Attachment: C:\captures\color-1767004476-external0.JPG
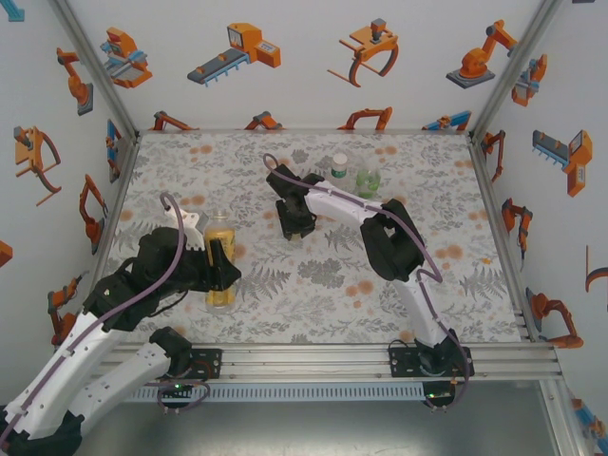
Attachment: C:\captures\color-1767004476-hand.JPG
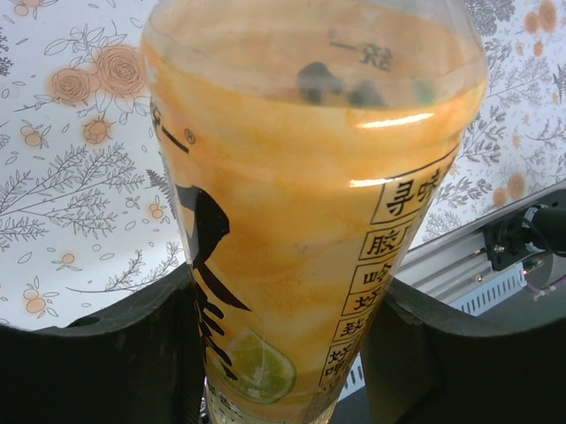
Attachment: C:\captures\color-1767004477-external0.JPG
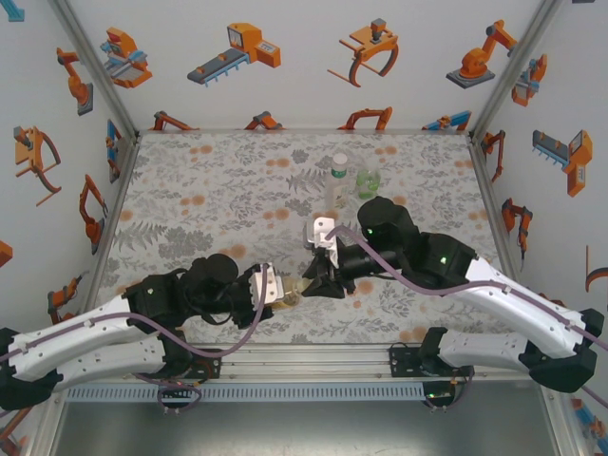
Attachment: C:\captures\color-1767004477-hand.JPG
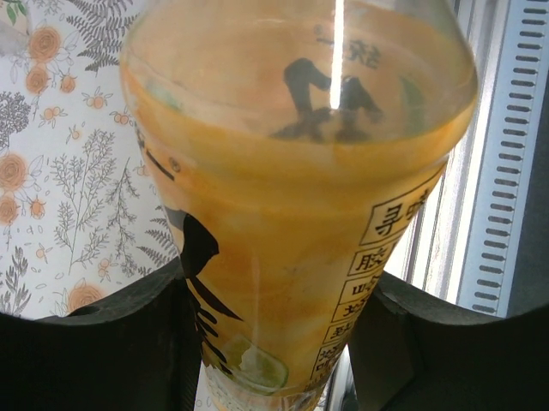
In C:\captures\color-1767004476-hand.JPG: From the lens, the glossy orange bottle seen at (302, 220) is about 61 mm away.
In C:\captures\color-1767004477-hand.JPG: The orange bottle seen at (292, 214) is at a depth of 58 mm.
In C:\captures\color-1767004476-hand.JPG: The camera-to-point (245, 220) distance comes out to 62 mm.
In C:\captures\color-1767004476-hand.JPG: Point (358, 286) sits 76 mm from the camera.
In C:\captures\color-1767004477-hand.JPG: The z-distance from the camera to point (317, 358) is 95 mm.
